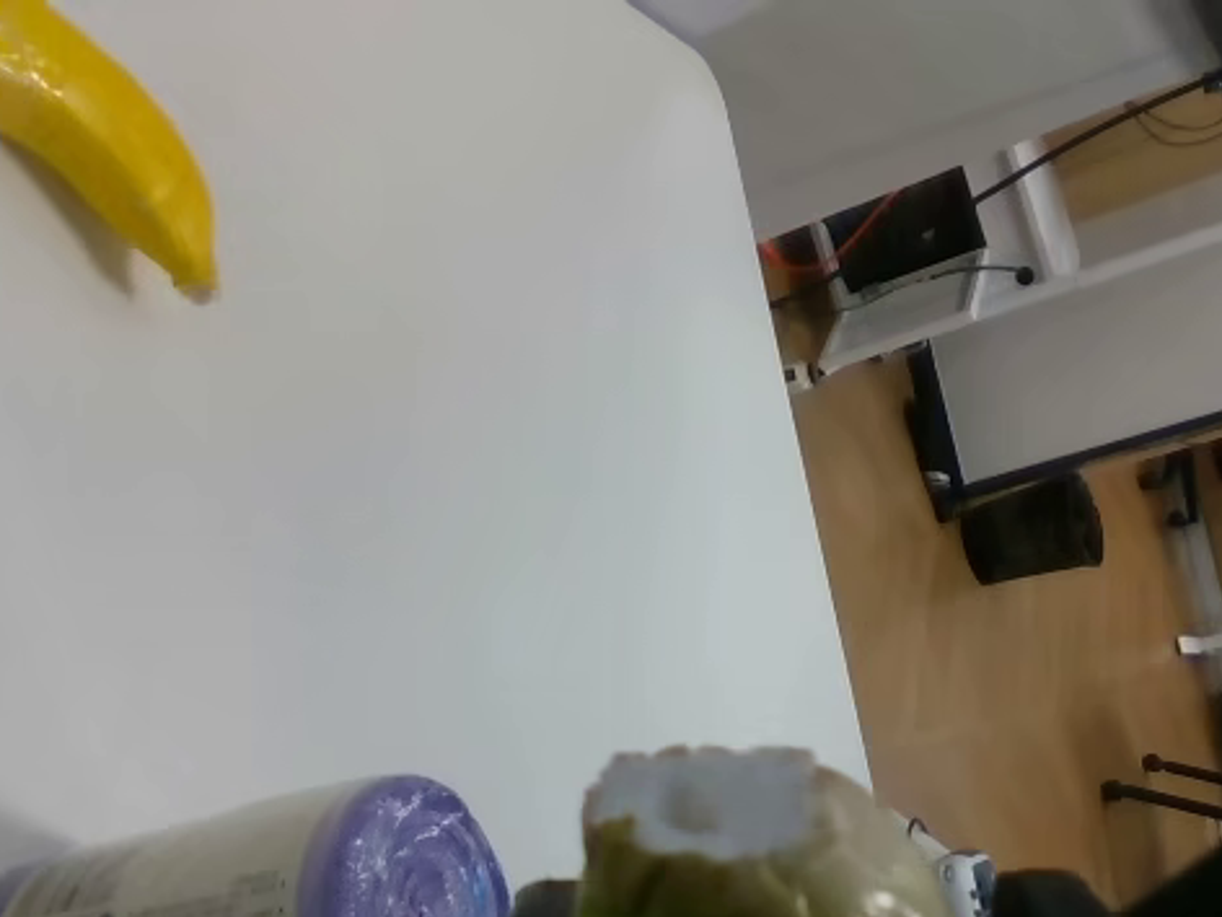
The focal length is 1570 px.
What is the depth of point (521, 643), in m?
0.612
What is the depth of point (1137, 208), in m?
3.909
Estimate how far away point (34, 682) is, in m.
0.407
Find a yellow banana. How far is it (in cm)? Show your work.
Location: (76, 117)
Edges: (39, 179), (132, 75)
Span in pixels = sqrt((132 - 39)^2 + (179 - 75)^2) = 140 px
True span: about 4.0 cm
Depth = focal length * true span / span in pixels = 1570 * 4.0 / 140 = 44.9 cm
